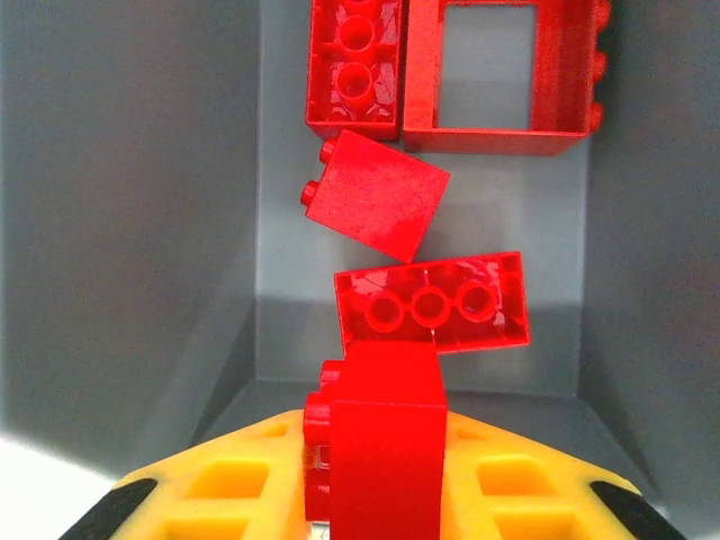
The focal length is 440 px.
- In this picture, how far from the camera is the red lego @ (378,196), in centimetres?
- Looks like 14 centimetres.
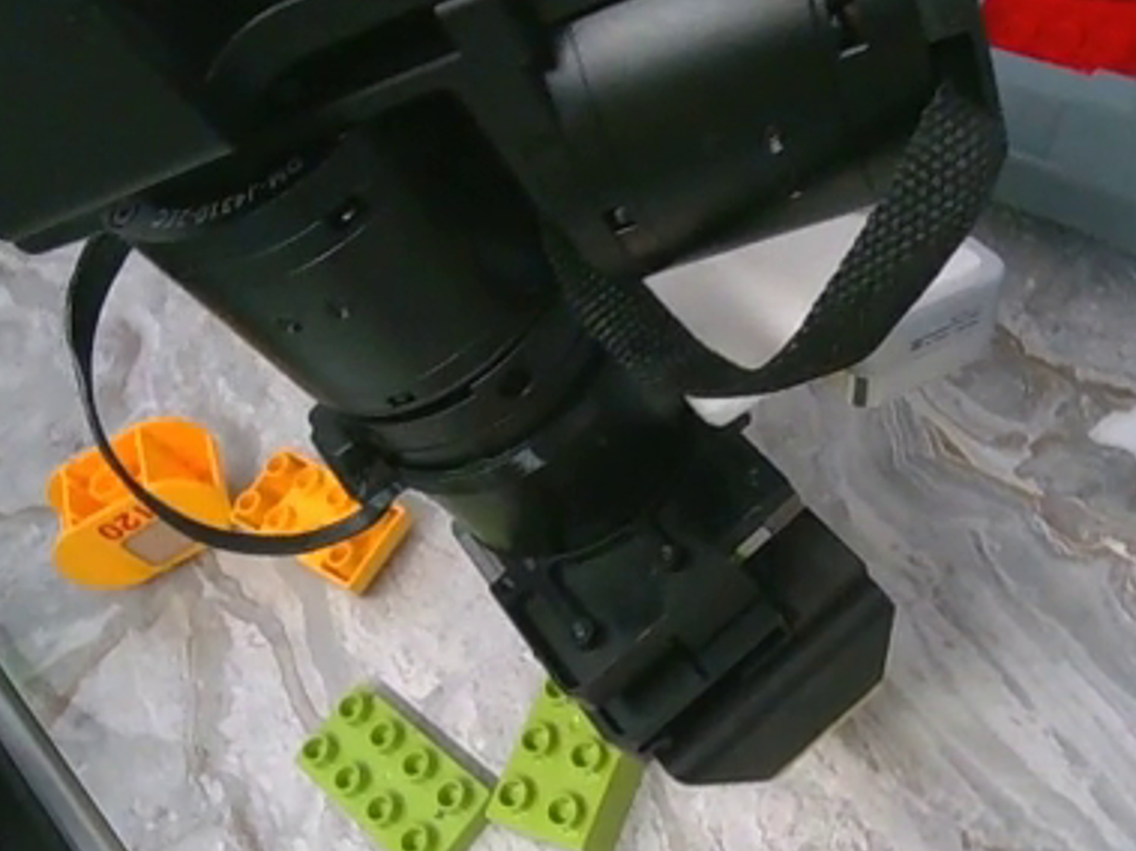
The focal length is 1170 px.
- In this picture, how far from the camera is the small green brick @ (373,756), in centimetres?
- Looks like 35 centimetres.
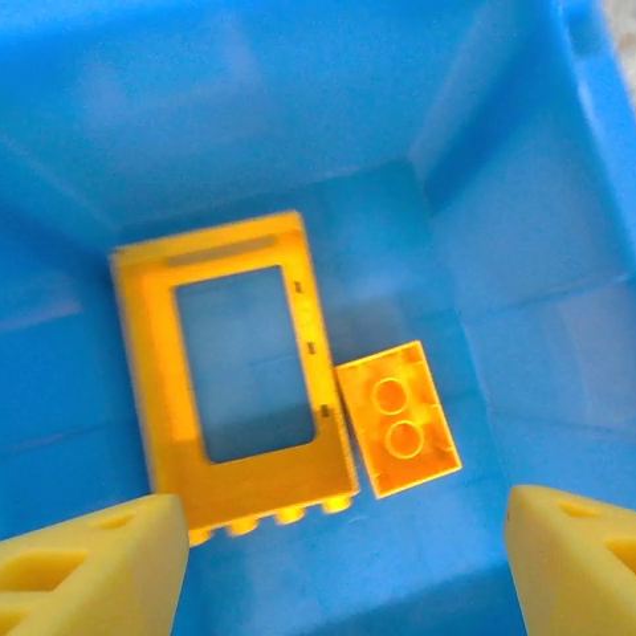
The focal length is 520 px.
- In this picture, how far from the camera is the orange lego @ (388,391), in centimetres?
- Looks like 18 centimetres.
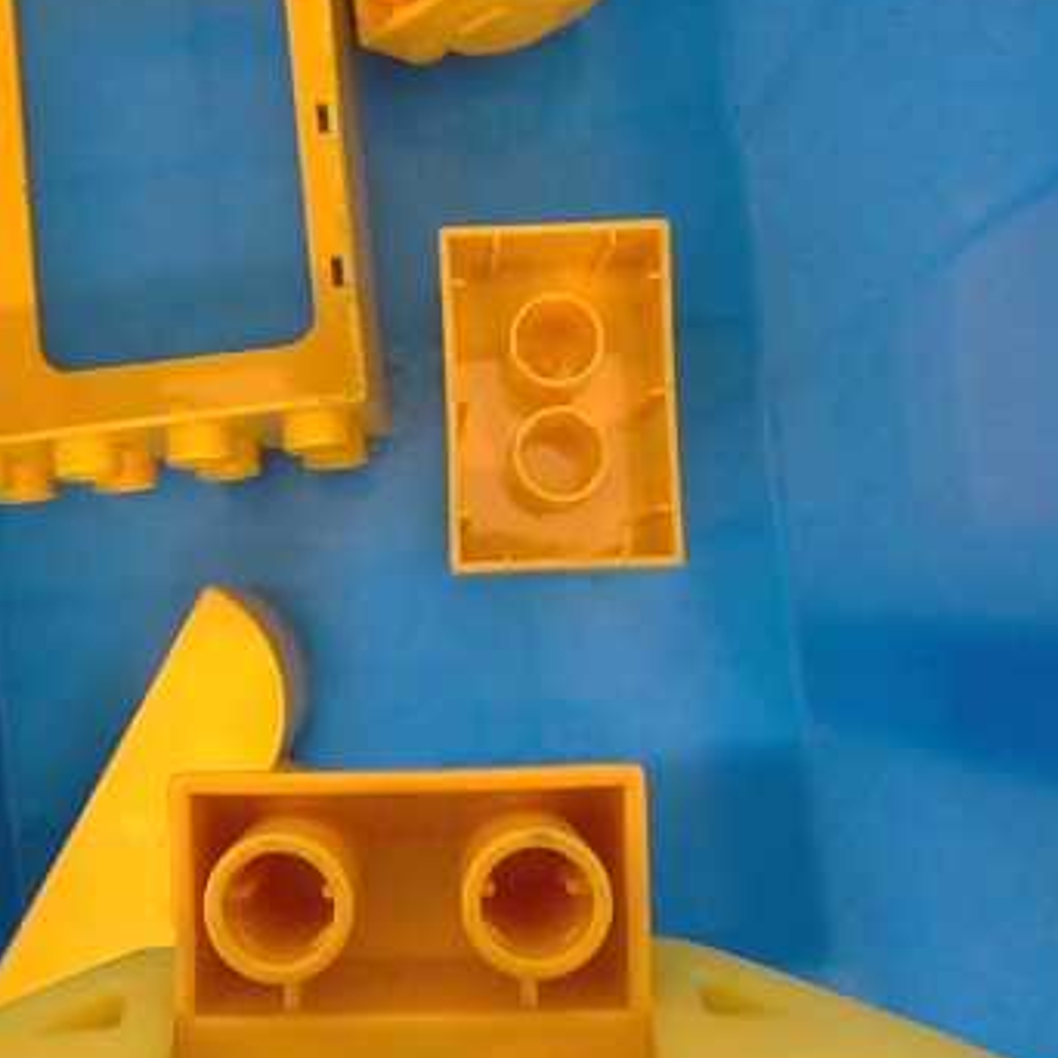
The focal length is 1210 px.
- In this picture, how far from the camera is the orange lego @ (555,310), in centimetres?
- Looks like 17 centimetres.
